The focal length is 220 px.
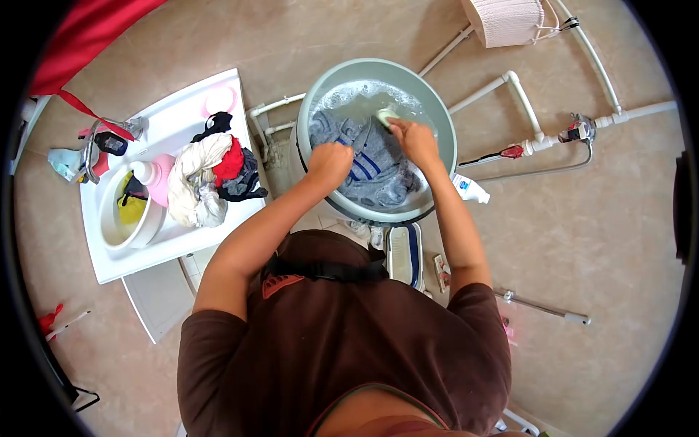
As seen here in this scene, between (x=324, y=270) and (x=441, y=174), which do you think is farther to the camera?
(x=441, y=174)

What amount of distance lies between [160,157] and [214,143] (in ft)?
0.810

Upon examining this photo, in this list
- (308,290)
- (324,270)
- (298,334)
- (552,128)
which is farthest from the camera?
(552,128)

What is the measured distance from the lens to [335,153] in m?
0.408

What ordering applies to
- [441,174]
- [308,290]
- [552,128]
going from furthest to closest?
[552,128] → [441,174] → [308,290]

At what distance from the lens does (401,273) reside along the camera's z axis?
5.166 ft

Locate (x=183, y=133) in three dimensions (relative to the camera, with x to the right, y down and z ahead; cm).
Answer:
(-53.5, -23.4, 54.1)

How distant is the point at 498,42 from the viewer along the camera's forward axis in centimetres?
38.0

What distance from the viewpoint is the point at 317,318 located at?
257 mm

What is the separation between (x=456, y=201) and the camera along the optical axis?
378 mm

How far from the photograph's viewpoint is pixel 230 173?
531 millimetres

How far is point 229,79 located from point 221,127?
16.4 centimetres

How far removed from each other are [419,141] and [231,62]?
57.3 cm

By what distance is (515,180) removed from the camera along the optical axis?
65.8 cm

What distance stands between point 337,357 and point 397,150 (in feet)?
1.507

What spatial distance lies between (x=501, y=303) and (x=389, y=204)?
2.707 ft

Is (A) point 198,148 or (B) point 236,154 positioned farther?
(B) point 236,154

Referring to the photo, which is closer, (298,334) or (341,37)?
(298,334)

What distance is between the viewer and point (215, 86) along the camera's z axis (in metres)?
0.513

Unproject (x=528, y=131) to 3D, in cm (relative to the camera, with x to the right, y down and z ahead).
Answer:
(60.1, -25.2, 54.4)

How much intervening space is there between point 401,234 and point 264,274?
4.163 feet

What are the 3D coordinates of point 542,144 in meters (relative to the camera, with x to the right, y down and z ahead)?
(0.589, -0.189, 0.475)

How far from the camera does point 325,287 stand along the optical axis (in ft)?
1.016
